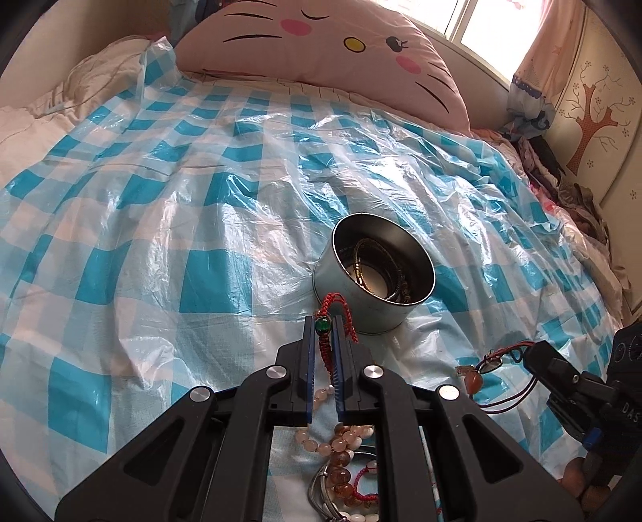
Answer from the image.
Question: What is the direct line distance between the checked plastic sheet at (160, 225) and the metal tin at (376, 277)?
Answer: Between the checked plastic sheet at (160, 225) and the metal tin at (376, 277), the distance is 8.2 in.

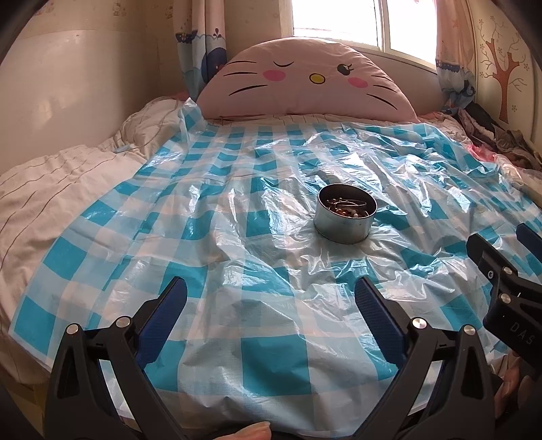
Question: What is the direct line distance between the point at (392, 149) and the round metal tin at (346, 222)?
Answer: Between the point at (392, 149) and the round metal tin at (346, 222), the distance is 20.2 in.

